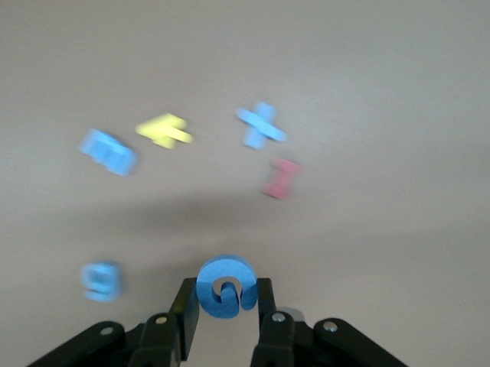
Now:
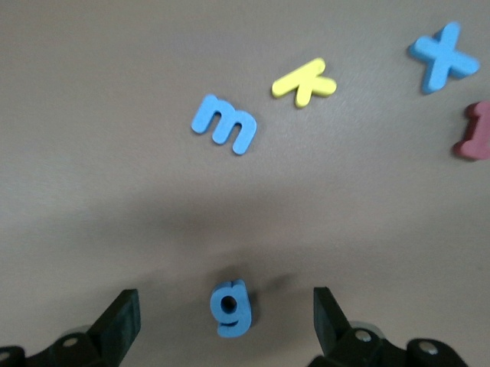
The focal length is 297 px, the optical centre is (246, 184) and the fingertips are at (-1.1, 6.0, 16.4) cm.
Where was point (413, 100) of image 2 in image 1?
[241, 152]
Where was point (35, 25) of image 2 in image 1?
out of view
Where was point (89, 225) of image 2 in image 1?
out of view
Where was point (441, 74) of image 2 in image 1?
[260, 137]
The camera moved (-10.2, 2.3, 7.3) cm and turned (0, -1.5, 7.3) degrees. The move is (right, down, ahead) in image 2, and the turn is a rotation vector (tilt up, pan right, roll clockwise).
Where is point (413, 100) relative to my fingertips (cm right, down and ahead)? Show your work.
In image 1: (241, 152)
Lens distortion: small
Without the rotation = (241, 152) rotated by (0, 1.5, -7.3) degrees = (245, 152)
Parallax in x = 245 − 413 = -168 px
Pixels from centre = 245 − 246 = -1 px
Depth = (focal length × move right − pixels from centre × move ahead) ÷ parallax = (297 × (-10.2) − (-1) × 7.3) ÷ (-168) = (-3029.4 − (-7.3)) ÷ (-168) = -3022.1 ÷ (-168) = 18.0 cm
Right of the camera = (x − centre x) × depth ÷ focal length = (413 − 246) × 18.0 ÷ 297 = 10.1 cm
Down from the camera = (y − centre y) × depth ÷ focal length = (100 − 184) × 18.0 ÷ 297 = -5.1 cm
From the fingertips = (right, down, depth) − fingertips = (10.1, -5.1, 18.0) − (-1.1, 6.0, 16.4) = (11.2, -11.1, 1.6) cm
Between the fingers? no
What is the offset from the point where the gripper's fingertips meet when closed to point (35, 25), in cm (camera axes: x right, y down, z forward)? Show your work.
In image 1: out of view, so can't triangulate
Estimated depth ≈ 18.1 cm
Right of the camera ≈ -13.0 cm
Down from the camera ≈ -9.8 cm
From the fingertips = (right, down, depth) − fingertips = (-13.0, -9.8, 18.1) − (-1.1, 6.0, 16.4) = (-11.9, -15.8, 1.7) cm
Between the fingers? no
